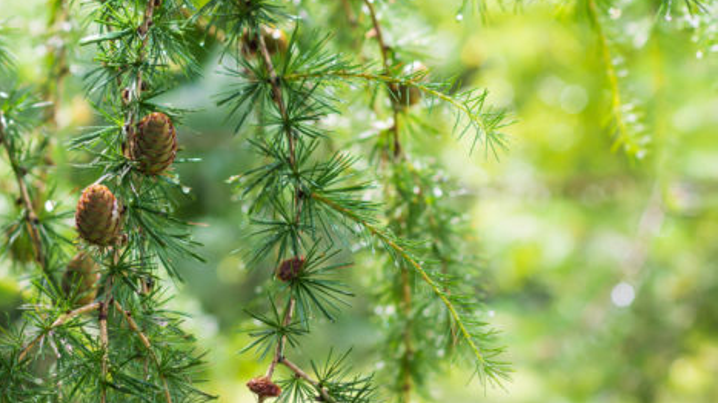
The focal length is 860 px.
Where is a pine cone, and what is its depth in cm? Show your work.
Location: (99, 216)
Edge pixels: (94, 185), (102, 245)
Size in the image = sqrt((102 - 94)^2 + (245 - 185)^2) = 61 px
Physical size: about 2.4 cm
Depth = focal length * physical size / size in the image = 860 * 2.4 / 61 = 33.8 cm
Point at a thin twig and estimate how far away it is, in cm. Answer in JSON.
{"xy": [289, 134], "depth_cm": 38.2}
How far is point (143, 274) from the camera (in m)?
0.363
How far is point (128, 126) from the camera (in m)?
0.360
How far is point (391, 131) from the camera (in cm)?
47.8
